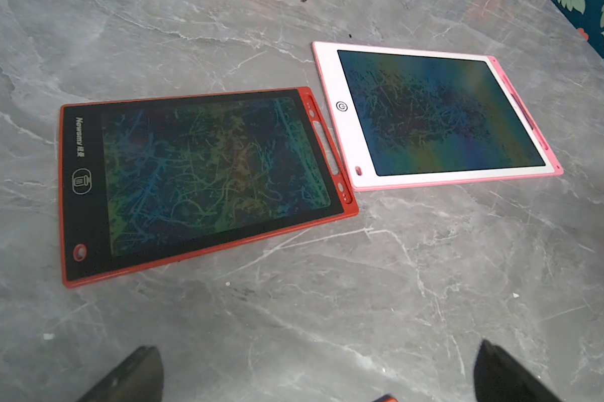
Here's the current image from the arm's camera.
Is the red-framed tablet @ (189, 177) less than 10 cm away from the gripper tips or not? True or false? false
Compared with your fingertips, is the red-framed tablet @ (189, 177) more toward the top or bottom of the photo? top
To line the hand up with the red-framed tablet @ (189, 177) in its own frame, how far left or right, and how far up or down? left by 11.4 cm and down by 4.1 cm
